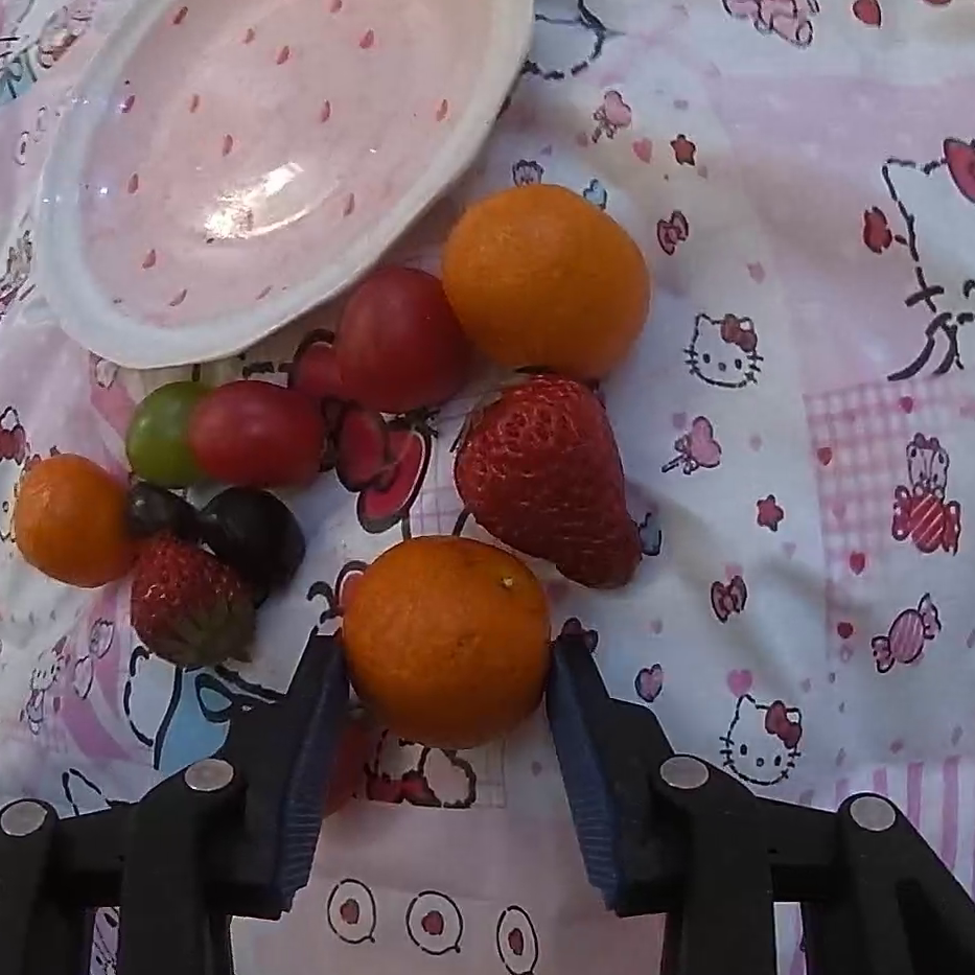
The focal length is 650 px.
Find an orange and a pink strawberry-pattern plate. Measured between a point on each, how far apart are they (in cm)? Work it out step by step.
Orange: at (444, 639), depth ≈ 10.9 cm
Pink strawberry-pattern plate: at (285, 151), depth ≈ 18.7 cm
Gap across the image ≈ 14.7 cm
Depth gap = 18.7 - 10.9 = 7.8 cm
Distance = √(gap across the image² + depth gap²) = √(14.7² + 7.8²) = 16.6 cm
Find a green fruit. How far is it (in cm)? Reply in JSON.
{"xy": [161, 430], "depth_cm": 17.2}
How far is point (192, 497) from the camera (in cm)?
17.7
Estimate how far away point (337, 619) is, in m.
0.153
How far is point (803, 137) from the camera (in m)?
0.109
